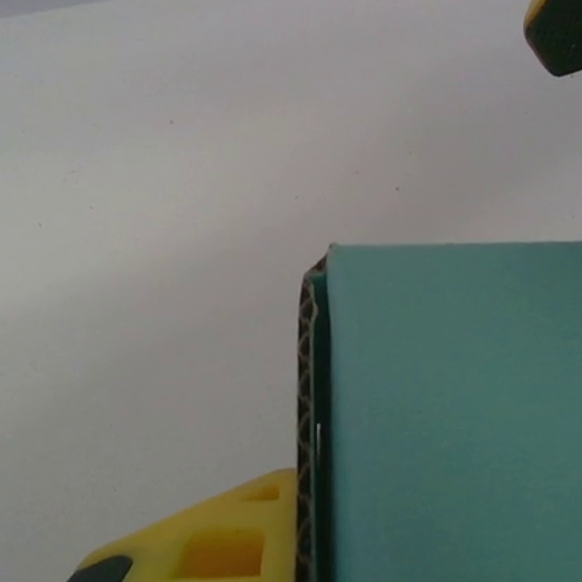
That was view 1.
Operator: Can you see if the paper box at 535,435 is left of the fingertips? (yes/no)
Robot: no
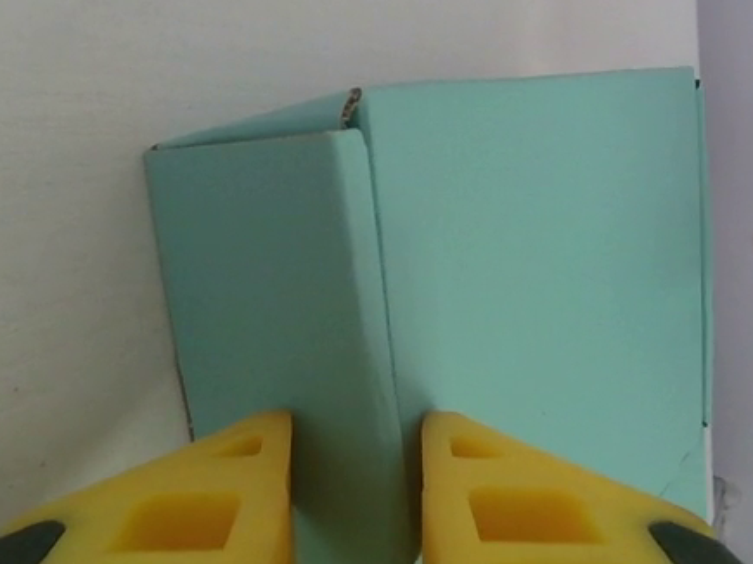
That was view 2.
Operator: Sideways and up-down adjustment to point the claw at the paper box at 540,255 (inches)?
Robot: right by 1.3 inches / up by 0.6 inches
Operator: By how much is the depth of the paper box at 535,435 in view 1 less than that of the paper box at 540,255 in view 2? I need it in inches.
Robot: 1.7 inches
